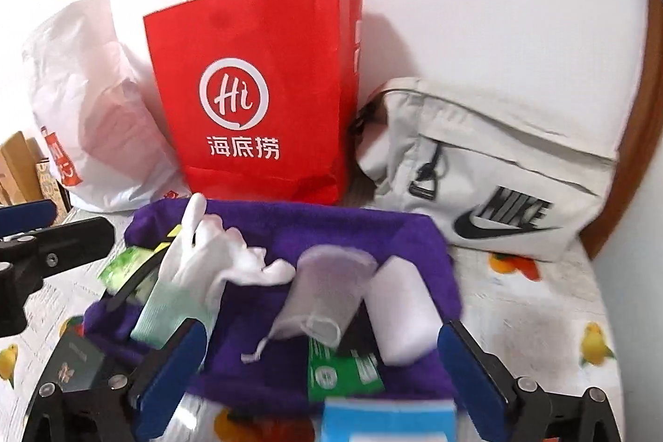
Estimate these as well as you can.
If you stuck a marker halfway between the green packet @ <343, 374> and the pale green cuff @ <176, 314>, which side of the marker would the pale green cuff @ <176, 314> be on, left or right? left
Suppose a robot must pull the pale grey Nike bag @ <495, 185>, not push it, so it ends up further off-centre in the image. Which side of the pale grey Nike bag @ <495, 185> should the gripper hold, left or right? right
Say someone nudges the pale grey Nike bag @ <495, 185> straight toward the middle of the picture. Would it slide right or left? left
